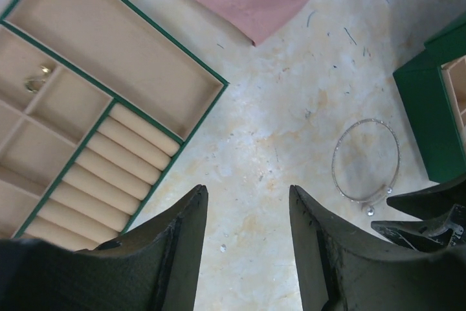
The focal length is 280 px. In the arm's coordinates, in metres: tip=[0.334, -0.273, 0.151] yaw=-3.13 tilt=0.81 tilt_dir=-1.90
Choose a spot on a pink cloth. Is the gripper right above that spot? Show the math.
Pink cloth: at (259, 16)
Where the gripper would land: (201, 159)
Offset right in the picture ≈ 0.050 m
Offset up in the picture ≈ 0.132 m
Picture right, in the arm's axes = (cos(yaw), sin(yaw)) = (cos(-3.13), sin(-3.13)) = (-1.000, -0.012)
Picture up, in the arm's axes = (-sin(yaw), cos(yaw)) = (0.012, -1.000)
Move = offset right · picture right + offset up · picture up = 0.050 · (-1.000, -0.012) + 0.132 · (0.012, -1.000) = (-0.048, -0.133) m
Target = tip + move = (0.334, -0.273) + (-0.048, -0.133) = (0.286, -0.406) m
Distance to move = √((-0.048)² + (-0.133)²) = 0.141 m
Lined up (within 0.02 m)? 0.141 ≥ 0.02, so no
